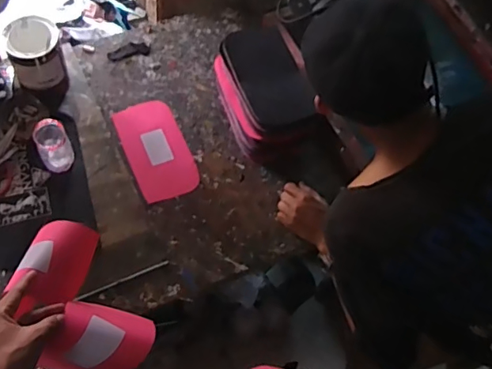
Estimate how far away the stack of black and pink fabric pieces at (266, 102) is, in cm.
107.7
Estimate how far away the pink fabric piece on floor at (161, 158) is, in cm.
109.1
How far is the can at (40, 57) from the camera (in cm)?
108.2
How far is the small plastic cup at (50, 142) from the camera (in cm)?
101.1
